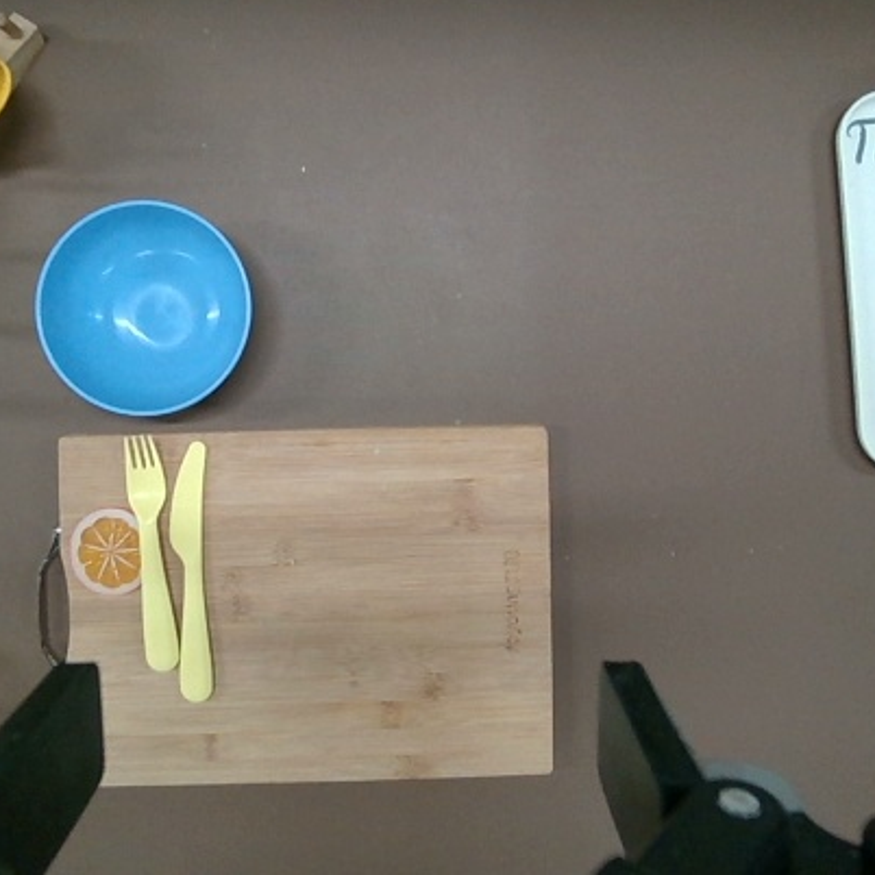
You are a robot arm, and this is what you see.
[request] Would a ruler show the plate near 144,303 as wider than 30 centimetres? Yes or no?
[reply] No.
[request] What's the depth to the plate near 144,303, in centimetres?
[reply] 56.7 centimetres.
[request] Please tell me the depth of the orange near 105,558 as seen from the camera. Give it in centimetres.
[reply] 56.2 centimetres.
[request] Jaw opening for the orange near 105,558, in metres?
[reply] 0.048 metres.
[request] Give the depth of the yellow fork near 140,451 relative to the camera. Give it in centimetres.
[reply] 56.3 centimetres.
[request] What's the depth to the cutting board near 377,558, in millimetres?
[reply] 567 millimetres.
